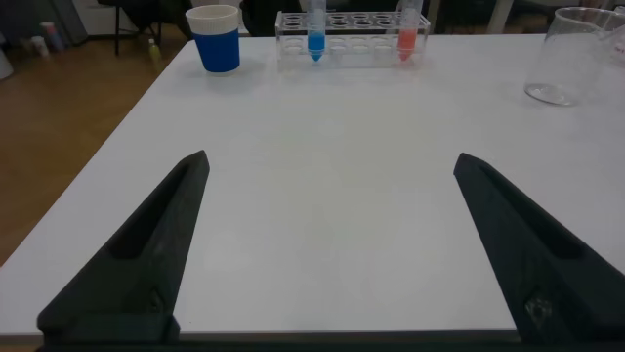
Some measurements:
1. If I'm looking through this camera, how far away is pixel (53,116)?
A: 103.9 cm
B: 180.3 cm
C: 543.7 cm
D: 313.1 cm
B
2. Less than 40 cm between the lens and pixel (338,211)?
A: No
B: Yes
B
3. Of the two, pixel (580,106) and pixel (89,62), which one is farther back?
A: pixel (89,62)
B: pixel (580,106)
A
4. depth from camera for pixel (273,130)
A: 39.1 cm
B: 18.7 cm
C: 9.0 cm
A
